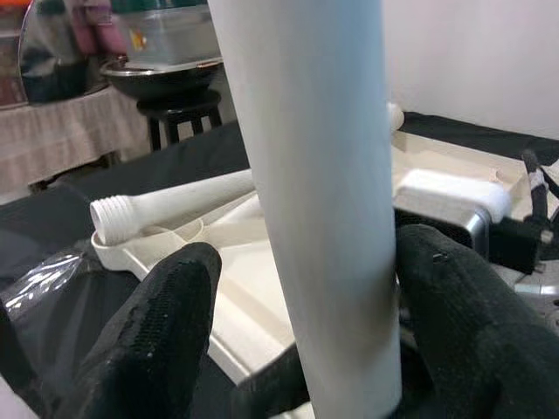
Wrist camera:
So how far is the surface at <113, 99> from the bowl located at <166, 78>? Roughly 30.2 centimeters
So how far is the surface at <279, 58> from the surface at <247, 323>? Roughly 29.6 centimeters
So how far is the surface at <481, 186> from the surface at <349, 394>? Roughly 8.8 centimeters
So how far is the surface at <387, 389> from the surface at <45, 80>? Roughly 127.4 centimeters
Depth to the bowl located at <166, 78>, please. Roughly 98.8 centimeters
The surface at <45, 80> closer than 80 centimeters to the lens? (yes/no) No
